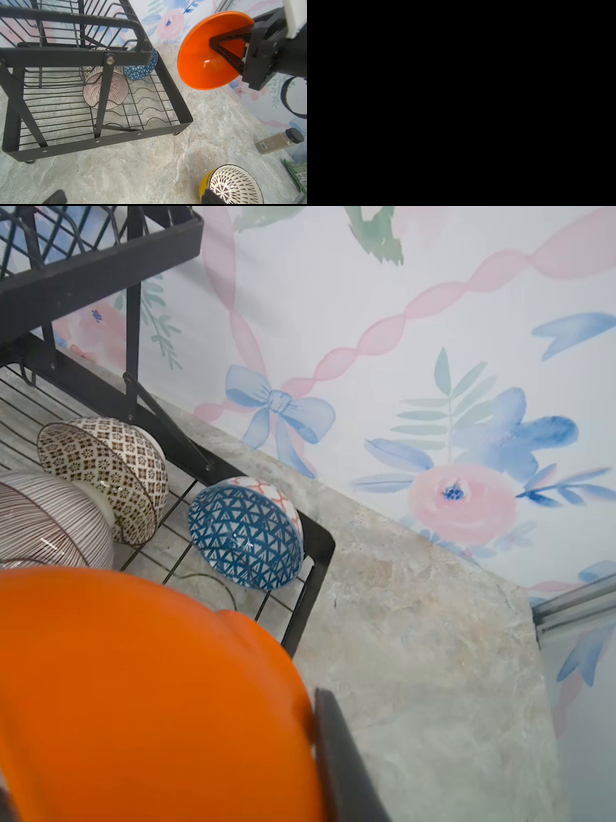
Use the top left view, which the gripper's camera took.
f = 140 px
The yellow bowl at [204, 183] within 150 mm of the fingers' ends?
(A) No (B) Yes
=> A
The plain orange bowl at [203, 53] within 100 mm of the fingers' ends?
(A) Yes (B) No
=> B
